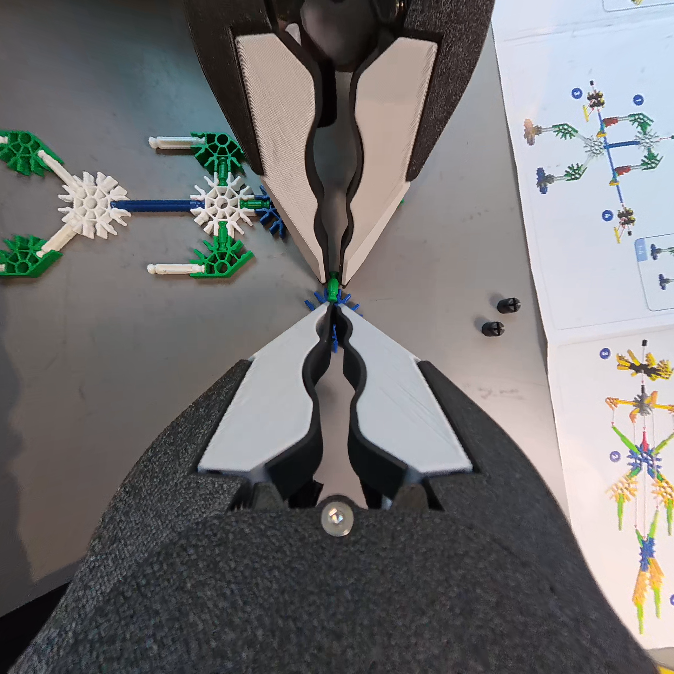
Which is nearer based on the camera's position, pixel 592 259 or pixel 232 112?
pixel 232 112

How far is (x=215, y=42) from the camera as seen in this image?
0.09 m

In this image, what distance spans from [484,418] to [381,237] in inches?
5.03

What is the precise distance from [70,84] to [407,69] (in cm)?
21.2

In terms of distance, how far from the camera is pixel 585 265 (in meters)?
0.17

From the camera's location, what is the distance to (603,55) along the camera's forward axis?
17.5cm

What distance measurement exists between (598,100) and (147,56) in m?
0.28

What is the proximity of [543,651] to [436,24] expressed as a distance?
0.14 metres

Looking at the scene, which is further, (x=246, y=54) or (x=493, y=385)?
(x=493, y=385)

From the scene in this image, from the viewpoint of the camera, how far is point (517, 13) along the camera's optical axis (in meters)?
0.17

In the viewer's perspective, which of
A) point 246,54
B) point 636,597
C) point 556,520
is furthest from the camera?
point 636,597

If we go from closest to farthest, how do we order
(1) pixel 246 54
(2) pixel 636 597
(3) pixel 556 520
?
(3) pixel 556 520 → (1) pixel 246 54 → (2) pixel 636 597

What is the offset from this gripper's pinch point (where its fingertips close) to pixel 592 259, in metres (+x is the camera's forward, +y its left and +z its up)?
(0.020, -0.156, 0.033)

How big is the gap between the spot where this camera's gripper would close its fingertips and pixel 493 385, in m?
0.11

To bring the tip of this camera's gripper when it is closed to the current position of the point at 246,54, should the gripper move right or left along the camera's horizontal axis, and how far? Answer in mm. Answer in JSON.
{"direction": "left", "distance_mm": 29}

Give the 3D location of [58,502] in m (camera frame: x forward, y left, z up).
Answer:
(0.167, 0.164, -0.098)

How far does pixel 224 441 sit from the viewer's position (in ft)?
0.23

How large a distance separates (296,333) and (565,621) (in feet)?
0.32

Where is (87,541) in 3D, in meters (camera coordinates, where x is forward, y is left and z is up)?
(0.167, 0.147, -0.120)

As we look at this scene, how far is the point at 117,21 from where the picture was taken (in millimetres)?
173

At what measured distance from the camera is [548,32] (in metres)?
0.17

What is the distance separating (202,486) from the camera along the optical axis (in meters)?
0.06

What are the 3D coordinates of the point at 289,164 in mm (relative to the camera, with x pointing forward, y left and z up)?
(115, 19, 70)

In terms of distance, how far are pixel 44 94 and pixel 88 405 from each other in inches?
7.48

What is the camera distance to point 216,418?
0.08 meters

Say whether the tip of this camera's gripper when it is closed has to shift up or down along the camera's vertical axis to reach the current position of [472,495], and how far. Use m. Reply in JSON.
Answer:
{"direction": "down", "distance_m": 0.048}
